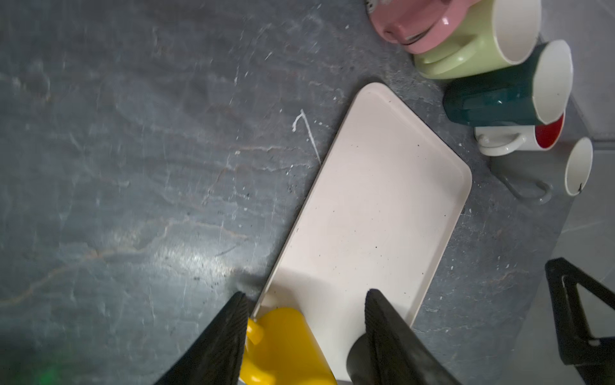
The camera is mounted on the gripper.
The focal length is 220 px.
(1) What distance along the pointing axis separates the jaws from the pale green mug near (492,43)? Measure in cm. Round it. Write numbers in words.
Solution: eighteen centimetres
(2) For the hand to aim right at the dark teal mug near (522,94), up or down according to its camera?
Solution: up
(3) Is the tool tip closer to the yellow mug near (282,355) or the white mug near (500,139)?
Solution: the yellow mug
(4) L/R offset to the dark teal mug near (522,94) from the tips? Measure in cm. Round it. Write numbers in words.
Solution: right: twenty-four centimetres
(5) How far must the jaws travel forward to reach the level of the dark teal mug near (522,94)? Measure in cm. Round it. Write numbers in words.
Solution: nineteen centimetres
